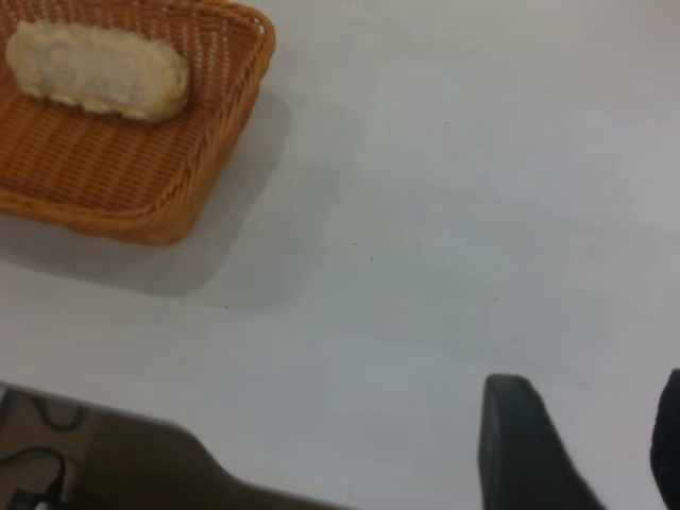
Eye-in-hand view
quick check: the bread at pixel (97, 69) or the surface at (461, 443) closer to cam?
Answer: surface at (461, 443)
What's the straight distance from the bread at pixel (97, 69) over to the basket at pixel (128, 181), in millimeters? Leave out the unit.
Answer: 87
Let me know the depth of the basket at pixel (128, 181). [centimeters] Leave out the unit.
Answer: 49.3
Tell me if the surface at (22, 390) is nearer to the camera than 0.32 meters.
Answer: nope
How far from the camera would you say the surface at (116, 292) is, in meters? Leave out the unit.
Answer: 0.460
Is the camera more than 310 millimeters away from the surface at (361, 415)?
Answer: yep
